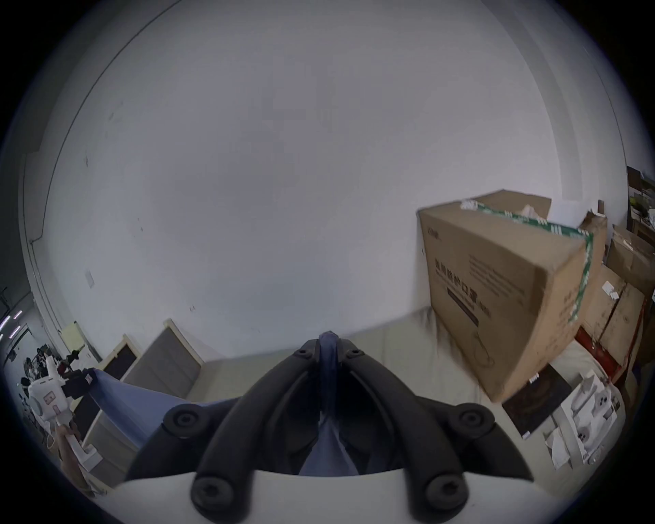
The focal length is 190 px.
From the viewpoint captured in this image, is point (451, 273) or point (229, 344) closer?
point (451, 273)

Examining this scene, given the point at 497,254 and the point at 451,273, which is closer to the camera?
the point at 497,254

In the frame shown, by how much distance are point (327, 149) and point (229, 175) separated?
1.332ft

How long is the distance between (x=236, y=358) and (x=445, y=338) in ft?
3.767

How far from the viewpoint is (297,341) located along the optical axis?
98.1 centimetres

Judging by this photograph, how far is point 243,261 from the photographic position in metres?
0.816

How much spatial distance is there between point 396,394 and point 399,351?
0.805 meters

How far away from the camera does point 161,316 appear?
945 mm

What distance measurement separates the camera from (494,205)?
1.734ft

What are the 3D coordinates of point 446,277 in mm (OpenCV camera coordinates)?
(456, 59, 656)

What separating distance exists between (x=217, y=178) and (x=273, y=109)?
357mm

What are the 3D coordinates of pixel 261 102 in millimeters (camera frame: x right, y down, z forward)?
(-257, -624, 559)

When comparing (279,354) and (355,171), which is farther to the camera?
(279,354)

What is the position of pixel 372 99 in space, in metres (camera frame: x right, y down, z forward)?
(0.171, -0.627, 0.559)

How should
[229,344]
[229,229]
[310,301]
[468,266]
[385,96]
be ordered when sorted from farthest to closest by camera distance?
[229,344], [310,301], [229,229], [385,96], [468,266]

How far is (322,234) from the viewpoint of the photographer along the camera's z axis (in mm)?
776

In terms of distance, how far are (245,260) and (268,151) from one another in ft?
1.539

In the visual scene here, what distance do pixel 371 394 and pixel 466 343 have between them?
74.4 centimetres

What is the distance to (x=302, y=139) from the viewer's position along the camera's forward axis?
2.068 feet

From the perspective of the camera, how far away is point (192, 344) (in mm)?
1020

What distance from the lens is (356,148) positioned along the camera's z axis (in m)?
0.646

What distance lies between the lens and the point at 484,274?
0.400m

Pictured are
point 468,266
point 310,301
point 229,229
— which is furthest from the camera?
point 310,301
